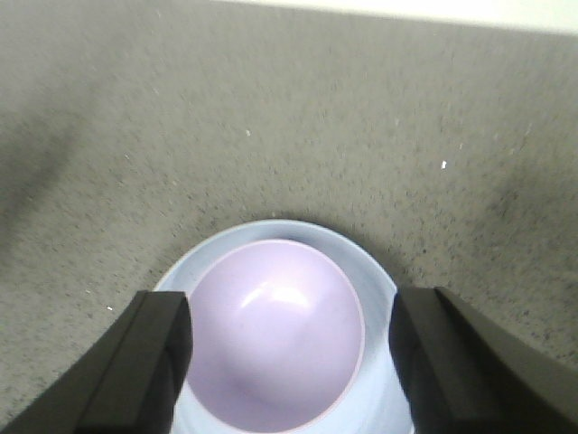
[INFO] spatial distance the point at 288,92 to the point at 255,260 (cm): 21.7
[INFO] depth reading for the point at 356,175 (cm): 42.7
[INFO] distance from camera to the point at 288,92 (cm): 48.9
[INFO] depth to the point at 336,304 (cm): 34.6
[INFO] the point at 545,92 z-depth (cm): 44.4
